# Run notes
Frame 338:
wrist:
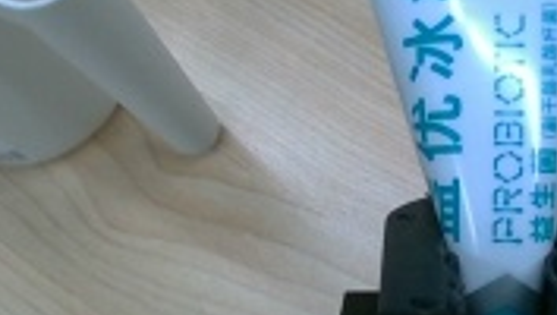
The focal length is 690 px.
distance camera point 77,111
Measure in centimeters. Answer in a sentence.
The camera is 24.1 centimetres from point 77,111.
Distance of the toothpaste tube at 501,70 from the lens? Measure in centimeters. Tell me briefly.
Roughly 7.5 centimetres from the viewpoint.
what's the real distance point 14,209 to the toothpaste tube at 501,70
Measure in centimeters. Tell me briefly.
Around 21.5 centimetres, point to point.
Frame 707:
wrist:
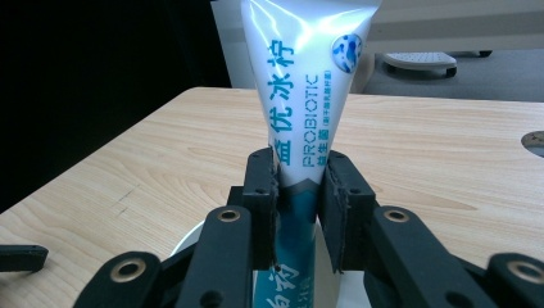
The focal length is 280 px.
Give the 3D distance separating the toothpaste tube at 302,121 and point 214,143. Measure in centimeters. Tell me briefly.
About 31.3 centimetres, straight-line.
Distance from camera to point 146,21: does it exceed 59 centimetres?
yes
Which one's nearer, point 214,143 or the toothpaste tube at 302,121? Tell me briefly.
The toothpaste tube at 302,121.
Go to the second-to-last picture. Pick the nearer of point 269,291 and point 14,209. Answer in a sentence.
Point 269,291 is closer.
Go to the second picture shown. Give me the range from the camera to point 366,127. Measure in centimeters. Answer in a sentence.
I'd say 34.1 centimetres.
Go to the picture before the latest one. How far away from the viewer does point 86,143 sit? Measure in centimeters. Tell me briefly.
Close to 25.7 centimetres.
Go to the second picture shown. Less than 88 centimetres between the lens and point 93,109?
no
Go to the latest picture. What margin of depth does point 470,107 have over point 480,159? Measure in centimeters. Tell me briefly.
7.2 centimetres.
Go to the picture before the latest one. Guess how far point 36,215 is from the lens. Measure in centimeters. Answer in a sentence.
Its depth is about 25.2 centimetres.
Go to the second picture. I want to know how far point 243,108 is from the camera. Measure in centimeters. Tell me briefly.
Approximately 45.4 centimetres.
